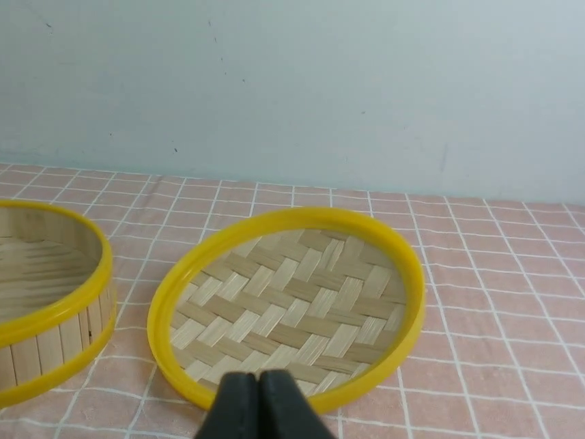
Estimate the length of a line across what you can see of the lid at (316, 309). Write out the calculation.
Physical size: about 22.0 cm
Edges: (151, 304), (422, 313)
Apparent size = sqrt((422 - 151)^2 + (313 - 304)^2) = 271 px
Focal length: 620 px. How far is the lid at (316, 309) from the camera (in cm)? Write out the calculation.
Depth = focal length * physical size / apparent size = 620 * 22.0 / 271 = 50.3 cm
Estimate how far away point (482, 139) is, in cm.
73.8
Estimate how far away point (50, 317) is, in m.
0.443
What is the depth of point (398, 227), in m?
0.706
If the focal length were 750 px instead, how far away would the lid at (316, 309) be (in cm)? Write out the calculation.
Depth = focal length * physical size / apparent size = 750 * 22.0 / 271 = 60.9 cm
